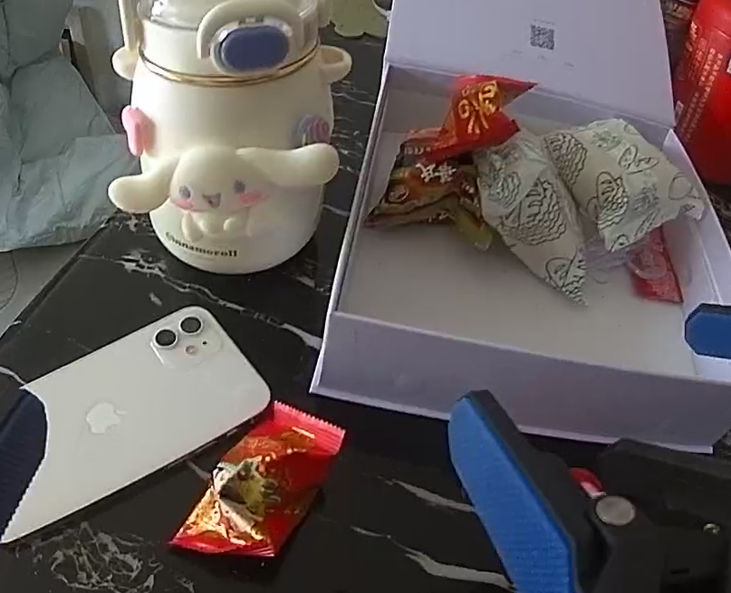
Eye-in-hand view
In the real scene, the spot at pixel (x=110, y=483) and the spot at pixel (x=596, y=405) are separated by 21.5 cm, point to point.
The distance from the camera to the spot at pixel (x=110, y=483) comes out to 20.8 cm.
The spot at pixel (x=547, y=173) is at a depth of 27.8 cm.
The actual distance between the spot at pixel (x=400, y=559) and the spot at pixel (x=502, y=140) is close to 20.7 cm.
